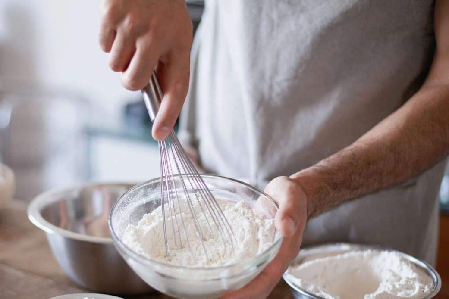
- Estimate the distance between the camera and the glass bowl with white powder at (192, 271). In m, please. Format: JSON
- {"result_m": 0.738}
